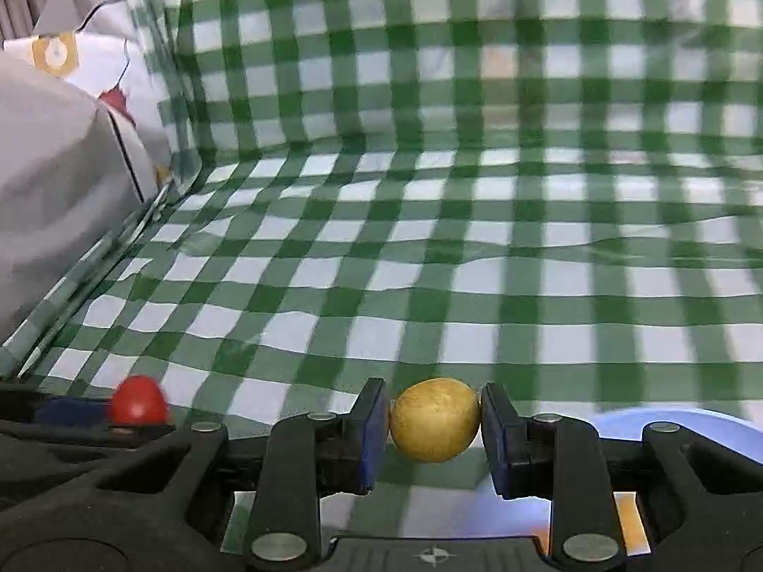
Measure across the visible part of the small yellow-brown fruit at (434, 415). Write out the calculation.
Physical span ≈ 2.3 cm
Edge pixels: (434, 379), (434, 462)
Apparent span = 462 − 379 = 83 px
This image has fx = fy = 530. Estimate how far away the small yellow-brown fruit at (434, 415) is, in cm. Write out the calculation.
Depth = focal length × physical span / apparent span = 530 × 2.3 / 83 = 14.7 cm
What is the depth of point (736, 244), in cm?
37.3
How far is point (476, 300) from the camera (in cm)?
36.5
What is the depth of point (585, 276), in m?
0.369
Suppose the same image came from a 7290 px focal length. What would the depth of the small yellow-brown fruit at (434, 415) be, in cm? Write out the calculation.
Depth = focal length × physical span / apparent span = 7290 × 2.3 / 83 = 202.0 cm
